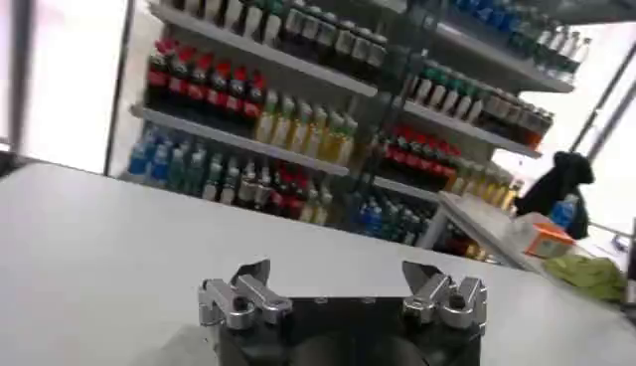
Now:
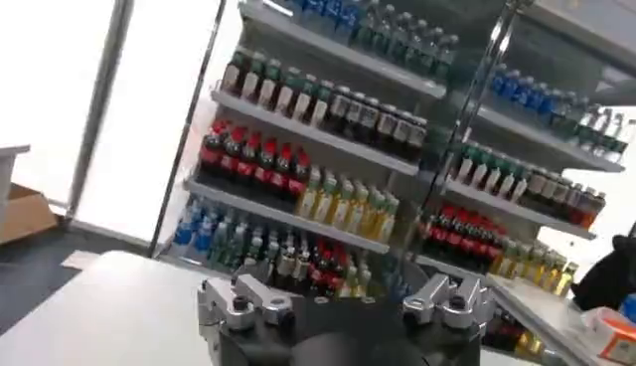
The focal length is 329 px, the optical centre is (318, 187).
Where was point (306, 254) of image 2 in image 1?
[267, 178]
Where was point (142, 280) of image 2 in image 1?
[75, 191]
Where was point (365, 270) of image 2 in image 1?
[326, 192]
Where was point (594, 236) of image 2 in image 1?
[540, 155]
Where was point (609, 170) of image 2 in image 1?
[560, 90]
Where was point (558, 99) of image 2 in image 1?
[519, 16]
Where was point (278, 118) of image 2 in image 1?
[229, 36]
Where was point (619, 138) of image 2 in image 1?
[573, 58]
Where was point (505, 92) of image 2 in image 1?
[468, 8]
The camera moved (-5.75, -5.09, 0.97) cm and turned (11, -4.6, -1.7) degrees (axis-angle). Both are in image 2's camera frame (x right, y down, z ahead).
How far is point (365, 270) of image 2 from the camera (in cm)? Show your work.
Match in image 1: (326, 192)
Lens distortion: small
With the camera's turn undone = (326, 192) rotated by (-11, 4.6, 1.7) degrees = (352, 257)
Parallax in x = 352 - 365 = -13 px
Pixels from centre = 352 - 318 = 34 px
Depth = (focal length * move right - pixels from centre * move ahead) / parallax = (329 * (-5.75) - 34 * 0.97) / (-13) = (-1891.75 - 32.98) / (-13) = -1924.73 / (-13) = 148.1 cm
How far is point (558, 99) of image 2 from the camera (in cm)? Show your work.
Match in image 1: (519, 16)
Lens distortion: small
With the camera's turn undone = (519, 16) rotated by (-11, 4.6, 1.7) degrees = (544, 89)
Parallax in x = 544 - 558 = -14 px
Pixels from centre = 544 - 318 = 226 px
Depth = (focal length * move right - pixels from centre * move ahead) / parallax = (329 * (-5.75) - 226 * 0.97) / (-14) = (-1891.75 - 219.22) / (-14) = -2110.97 / (-14) = 150.8 cm
